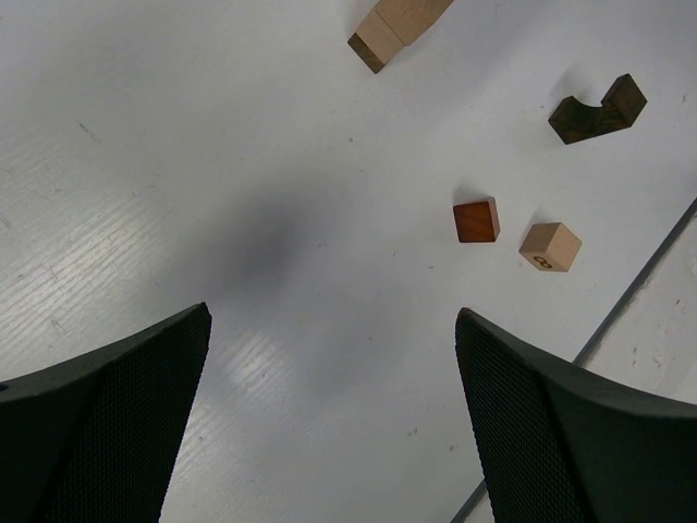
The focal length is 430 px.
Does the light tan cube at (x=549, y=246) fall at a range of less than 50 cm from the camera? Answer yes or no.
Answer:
Yes
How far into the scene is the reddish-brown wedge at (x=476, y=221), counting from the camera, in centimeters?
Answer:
31.3 cm or so.
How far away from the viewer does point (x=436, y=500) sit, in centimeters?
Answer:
Maybe 33.5 cm.
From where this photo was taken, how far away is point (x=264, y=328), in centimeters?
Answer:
Approximately 28.1 cm.
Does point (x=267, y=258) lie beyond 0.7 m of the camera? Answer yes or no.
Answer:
No
